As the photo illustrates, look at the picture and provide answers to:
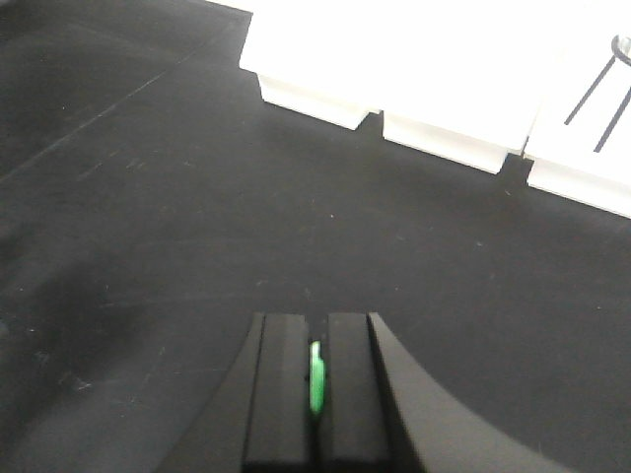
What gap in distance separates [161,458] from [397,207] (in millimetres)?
292

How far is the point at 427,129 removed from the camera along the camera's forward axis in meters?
0.507

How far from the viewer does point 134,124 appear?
0.571 meters

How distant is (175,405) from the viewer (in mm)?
340

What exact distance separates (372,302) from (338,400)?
0.309 m

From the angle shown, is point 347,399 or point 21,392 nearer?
point 347,399

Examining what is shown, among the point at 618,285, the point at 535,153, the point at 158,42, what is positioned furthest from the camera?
the point at 158,42

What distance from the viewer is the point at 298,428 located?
87 millimetres

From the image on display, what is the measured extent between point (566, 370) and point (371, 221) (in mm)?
199

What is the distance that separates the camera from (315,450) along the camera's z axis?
0.083 metres

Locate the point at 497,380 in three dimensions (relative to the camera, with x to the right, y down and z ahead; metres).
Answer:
(0.131, 0.115, 0.352)

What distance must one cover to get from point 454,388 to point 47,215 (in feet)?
1.287

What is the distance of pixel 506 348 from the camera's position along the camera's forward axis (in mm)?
370

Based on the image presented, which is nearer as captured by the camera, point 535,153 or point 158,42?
point 535,153

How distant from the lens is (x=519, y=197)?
0.485 m

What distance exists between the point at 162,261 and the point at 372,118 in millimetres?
296

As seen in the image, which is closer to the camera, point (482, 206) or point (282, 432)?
point (282, 432)

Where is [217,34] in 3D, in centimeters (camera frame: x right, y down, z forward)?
(-14.3, -27.6, 72.8)

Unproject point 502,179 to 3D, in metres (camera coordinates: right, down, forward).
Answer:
(0.193, -0.042, 0.504)

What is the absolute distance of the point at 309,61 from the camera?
0.532 metres

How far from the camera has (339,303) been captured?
0.398m

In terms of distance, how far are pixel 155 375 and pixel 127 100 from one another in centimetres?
38.1

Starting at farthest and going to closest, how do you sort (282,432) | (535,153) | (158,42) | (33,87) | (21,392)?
(158,42), (33,87), (535,153), (21,392), (282,432)
